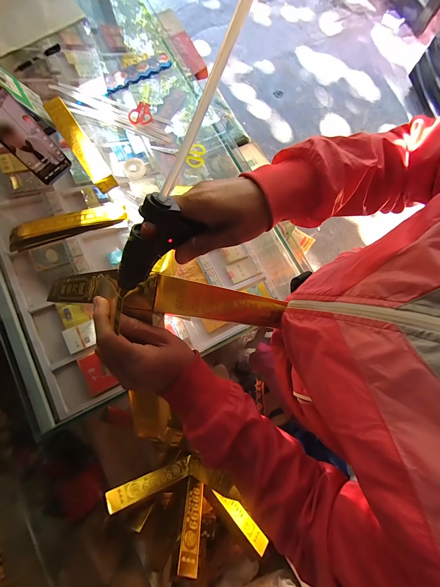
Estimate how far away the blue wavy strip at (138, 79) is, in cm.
61.6
